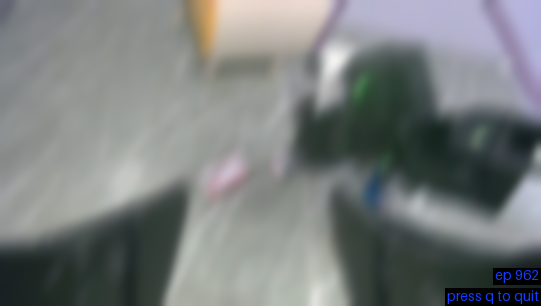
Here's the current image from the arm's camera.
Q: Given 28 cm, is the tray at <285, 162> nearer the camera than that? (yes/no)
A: No.
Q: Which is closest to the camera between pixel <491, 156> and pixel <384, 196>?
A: Pixel <491, 156>.
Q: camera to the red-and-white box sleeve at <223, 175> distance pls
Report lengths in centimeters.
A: 40.7 cm.
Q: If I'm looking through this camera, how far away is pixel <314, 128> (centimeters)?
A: 34.7 cm.
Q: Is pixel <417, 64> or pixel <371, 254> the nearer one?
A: Pixel <371, 254>.
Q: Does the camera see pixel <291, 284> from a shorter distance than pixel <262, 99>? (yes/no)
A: Yes.
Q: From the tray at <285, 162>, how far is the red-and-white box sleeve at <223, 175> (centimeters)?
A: 10.4 cm.
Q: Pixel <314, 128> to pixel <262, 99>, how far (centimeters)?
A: 18.2 cm.
